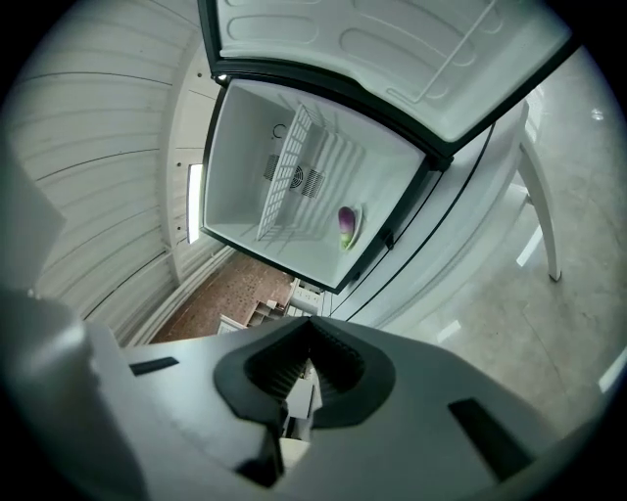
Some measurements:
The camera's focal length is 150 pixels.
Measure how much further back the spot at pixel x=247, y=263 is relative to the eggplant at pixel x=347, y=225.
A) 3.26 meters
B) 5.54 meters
A) 3.26 meters

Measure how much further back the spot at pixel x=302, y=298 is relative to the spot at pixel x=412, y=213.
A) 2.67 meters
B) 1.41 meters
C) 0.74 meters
A) 2.67 meters

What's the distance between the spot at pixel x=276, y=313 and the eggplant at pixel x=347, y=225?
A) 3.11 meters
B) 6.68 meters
A) 3.11 meters

